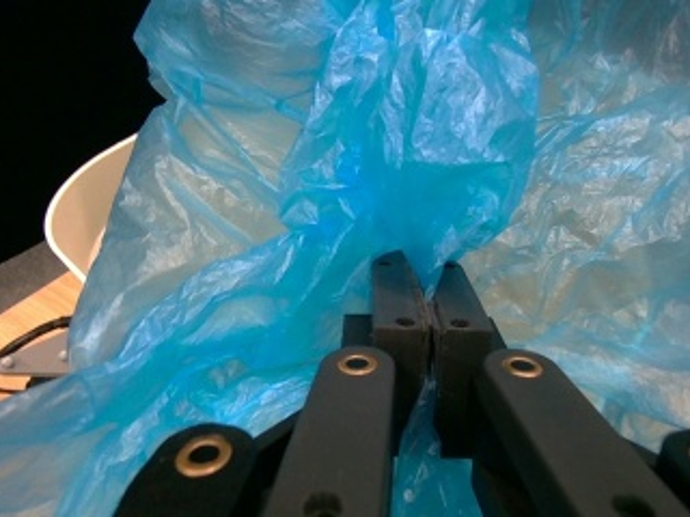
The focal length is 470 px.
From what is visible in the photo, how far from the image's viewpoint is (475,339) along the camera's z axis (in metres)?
0.08

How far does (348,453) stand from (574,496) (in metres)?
0.03

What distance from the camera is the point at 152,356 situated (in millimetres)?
144

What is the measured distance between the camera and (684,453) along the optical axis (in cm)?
5.5

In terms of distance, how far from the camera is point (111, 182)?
0.590ft

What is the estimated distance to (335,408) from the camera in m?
0.06

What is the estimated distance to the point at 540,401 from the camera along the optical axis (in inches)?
2.47

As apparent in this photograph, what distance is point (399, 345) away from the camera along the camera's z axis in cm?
8.2

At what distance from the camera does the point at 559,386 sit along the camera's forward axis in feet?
0.22

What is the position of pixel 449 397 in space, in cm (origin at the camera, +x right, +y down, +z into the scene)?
(1.8, 2.4, 8.1)

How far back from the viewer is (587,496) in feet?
0.16

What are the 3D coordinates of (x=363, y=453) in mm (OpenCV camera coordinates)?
(2, 23, 55)

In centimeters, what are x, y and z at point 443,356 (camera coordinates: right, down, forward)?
(1.7, 1.7, 8.0)
